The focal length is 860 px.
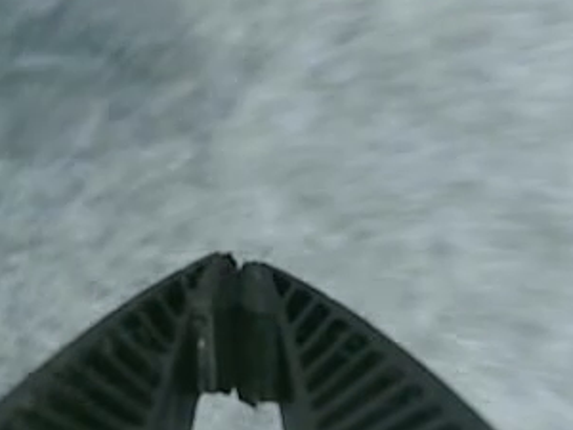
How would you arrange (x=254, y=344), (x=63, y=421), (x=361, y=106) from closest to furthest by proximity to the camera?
(x=63, y=421), (x=254, y=344), (x=361, y=106)

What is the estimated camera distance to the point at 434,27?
0.176 m

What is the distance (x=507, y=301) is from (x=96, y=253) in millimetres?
87

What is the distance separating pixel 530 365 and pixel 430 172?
0.149 feet

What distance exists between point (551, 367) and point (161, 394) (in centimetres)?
10.6

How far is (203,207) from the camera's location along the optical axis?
183 millimetres

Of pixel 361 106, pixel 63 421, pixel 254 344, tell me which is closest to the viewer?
pixel 63 421

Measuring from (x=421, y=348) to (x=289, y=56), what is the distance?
2.65 inches

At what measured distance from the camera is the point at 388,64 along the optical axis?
17.7 centimetres

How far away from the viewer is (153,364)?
10.6cm

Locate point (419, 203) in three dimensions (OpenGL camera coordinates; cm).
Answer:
(2.8, 0.2, -17.9)

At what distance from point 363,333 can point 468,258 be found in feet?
0.245

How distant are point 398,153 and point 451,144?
11 mm

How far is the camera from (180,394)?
10.7cm

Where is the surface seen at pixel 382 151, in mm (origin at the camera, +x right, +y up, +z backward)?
(20, 13, -179)

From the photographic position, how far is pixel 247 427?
18.6 cm

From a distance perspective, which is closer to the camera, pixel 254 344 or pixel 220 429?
pixel 254 344

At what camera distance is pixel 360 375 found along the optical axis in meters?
0.105

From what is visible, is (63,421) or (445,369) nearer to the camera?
(63,421)

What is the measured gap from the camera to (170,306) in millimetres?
119

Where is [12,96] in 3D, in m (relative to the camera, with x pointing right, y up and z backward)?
(-0.057, 0.025, -0.184)

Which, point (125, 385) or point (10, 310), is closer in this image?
point (125, 385)

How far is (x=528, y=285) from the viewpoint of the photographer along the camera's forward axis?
0.589 feet
